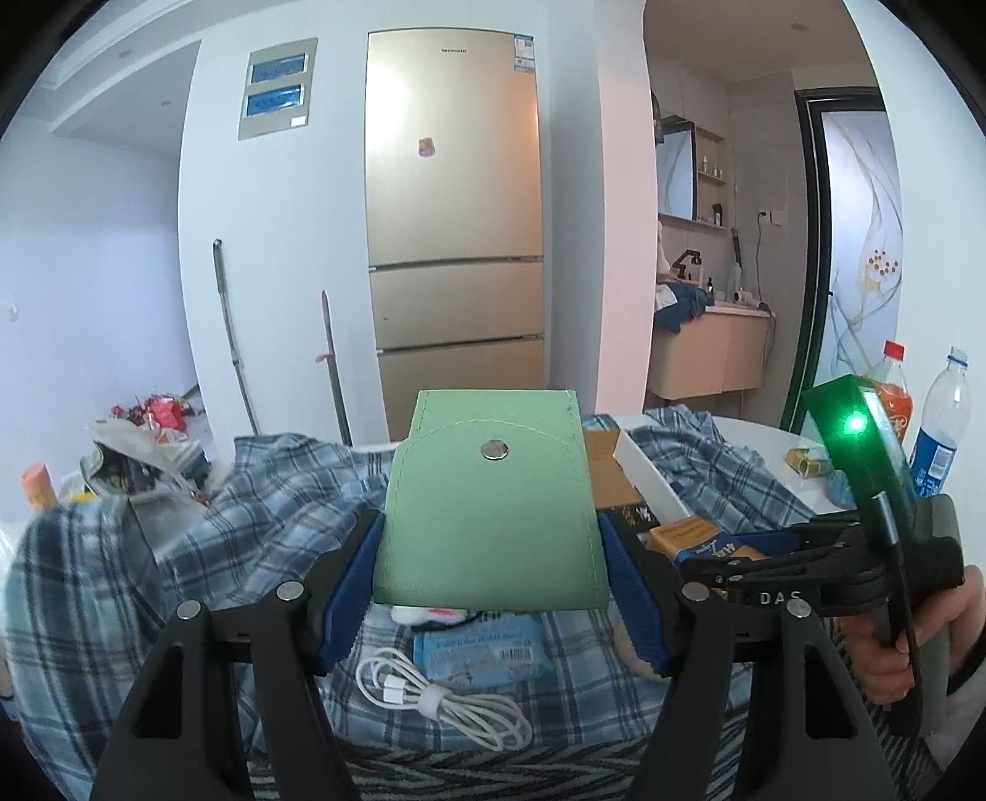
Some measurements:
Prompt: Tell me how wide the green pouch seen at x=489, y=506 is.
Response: 67 millimeters

